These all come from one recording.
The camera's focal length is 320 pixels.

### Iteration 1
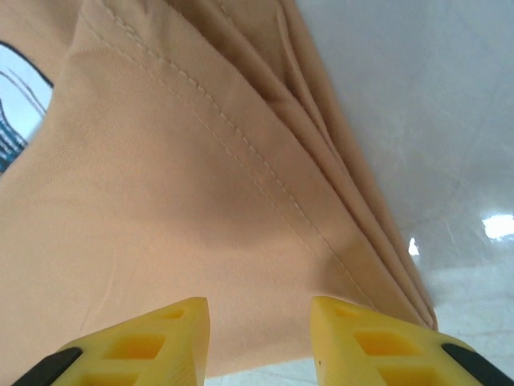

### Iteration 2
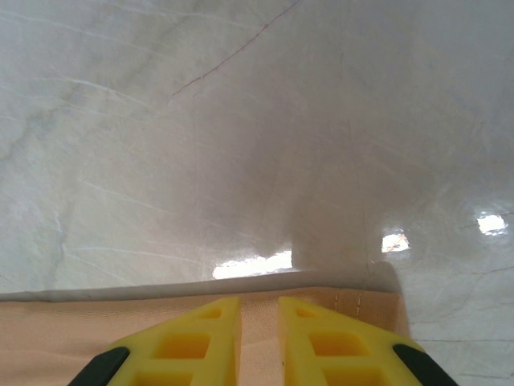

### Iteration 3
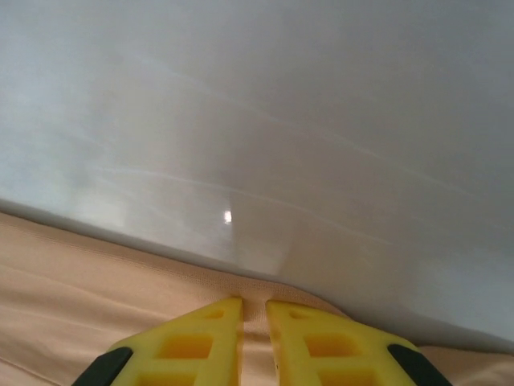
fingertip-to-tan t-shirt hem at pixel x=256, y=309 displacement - 0.1 centimetres left, 0.5 centimetres up and 0.4 centimetres back
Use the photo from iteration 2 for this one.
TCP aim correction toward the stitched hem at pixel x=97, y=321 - 6.8 centimetres left and 3.4 centimetres down
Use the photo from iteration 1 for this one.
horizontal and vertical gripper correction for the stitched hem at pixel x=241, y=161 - 0.5 centimetres left and 4.0 centimetres up
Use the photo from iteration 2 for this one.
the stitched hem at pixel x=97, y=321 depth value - 13.2 centimetres
